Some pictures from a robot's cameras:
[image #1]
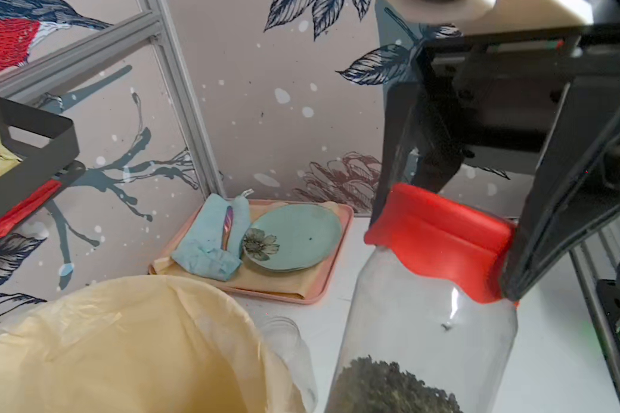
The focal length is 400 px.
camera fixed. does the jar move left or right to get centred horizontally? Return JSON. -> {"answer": "left"}
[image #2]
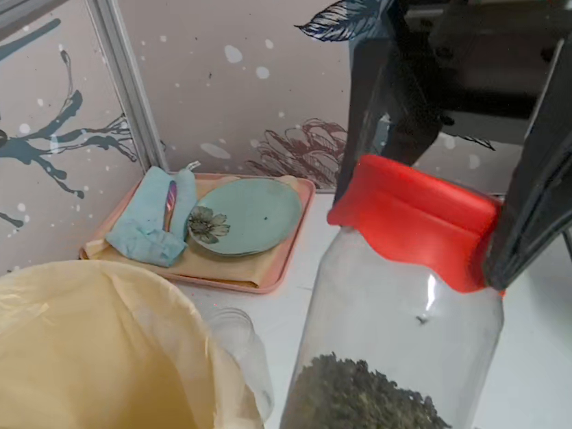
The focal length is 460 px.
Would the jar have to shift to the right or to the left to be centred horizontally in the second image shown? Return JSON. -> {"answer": "left"}
